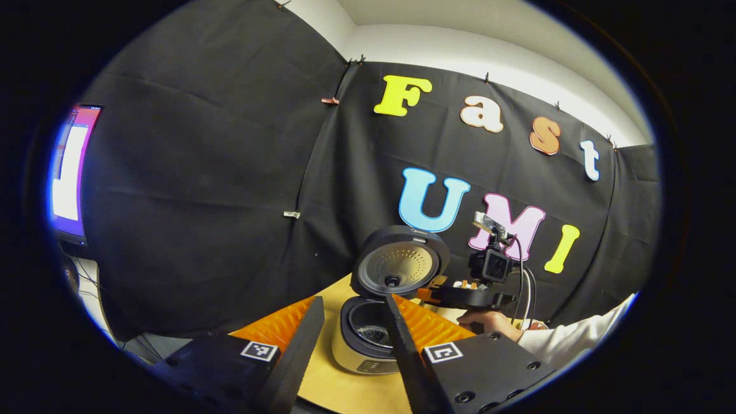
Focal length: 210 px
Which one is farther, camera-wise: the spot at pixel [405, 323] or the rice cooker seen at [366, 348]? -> The farther one is the rice cooker seen at [366, 348].
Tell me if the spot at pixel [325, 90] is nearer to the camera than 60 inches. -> yep
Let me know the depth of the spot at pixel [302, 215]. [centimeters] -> The camera is 108.9 centimeters from the spot at pixel [302, 215].
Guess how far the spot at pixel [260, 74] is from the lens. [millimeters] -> I'd estimate 614 millimeters.
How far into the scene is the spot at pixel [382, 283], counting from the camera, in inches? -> Estimated at 20.4 inches.
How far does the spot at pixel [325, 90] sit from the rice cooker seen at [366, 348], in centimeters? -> roughly 133.1 centimeters
